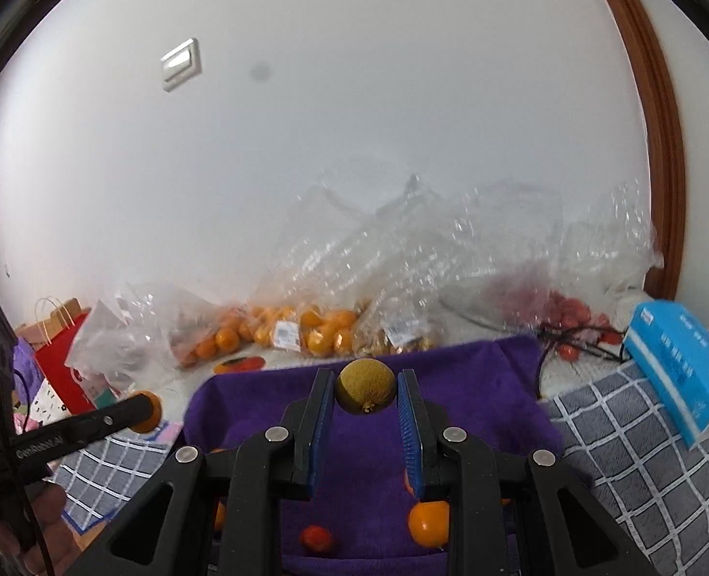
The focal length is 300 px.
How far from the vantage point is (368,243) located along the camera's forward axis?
38.5cm

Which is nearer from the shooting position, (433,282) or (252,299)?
(433,282)

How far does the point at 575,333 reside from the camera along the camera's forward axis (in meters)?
0.266

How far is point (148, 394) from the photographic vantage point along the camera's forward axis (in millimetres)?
160

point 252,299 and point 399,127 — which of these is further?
point 252,299

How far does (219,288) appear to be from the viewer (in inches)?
19.98

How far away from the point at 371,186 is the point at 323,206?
101mm

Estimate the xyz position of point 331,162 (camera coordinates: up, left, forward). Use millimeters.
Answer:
(178, 33, 396)

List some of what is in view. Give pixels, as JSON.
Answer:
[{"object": "box", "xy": [685, 365]}]

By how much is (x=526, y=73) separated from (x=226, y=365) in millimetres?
614

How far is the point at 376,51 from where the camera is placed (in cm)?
31.9

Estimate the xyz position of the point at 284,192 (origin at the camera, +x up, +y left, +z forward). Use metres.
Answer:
(0.143, 0.105, 0.424)

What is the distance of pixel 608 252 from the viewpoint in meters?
0.286

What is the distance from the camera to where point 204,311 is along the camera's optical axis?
40.7cm

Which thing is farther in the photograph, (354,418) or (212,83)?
(212,83)

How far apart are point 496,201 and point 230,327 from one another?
1.373 ft

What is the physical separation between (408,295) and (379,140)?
0.218 metres

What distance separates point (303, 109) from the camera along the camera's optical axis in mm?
369
